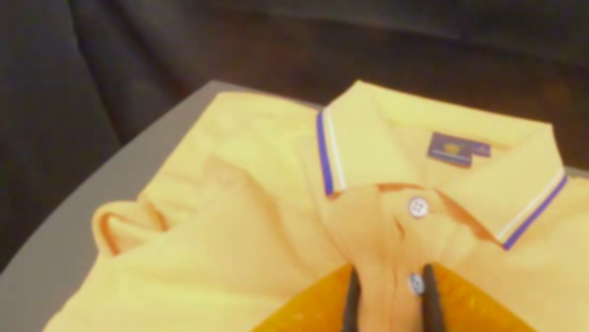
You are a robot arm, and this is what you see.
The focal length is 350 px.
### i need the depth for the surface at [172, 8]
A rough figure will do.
61 centimeters

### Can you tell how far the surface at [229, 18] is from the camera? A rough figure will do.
57 centimeters

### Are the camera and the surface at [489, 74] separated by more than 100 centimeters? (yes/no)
no

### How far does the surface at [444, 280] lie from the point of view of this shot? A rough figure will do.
12 centimeters

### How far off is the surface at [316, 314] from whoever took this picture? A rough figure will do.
11 centimeters

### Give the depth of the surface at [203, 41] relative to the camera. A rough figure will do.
64 centimeters

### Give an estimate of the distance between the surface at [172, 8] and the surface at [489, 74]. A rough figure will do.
62 centimeters

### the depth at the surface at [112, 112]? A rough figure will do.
88 centimeters

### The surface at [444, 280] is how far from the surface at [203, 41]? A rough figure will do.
66 centimeters

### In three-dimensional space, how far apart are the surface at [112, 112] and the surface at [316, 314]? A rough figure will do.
97 centimeters

